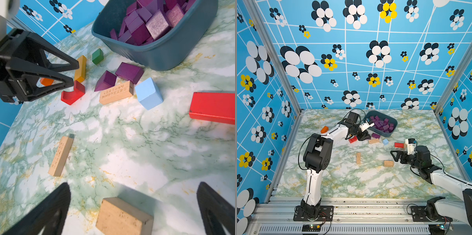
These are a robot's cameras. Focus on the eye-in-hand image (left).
What planar nudge makes the fingers point straight at the tan block located at (123, 217)? No need to be exact.
left 7 mm; down 66 mm
What's the approach-axis offset to the tan block located at (123, 217) from the fingertips? No need to be exact.
~17 mm
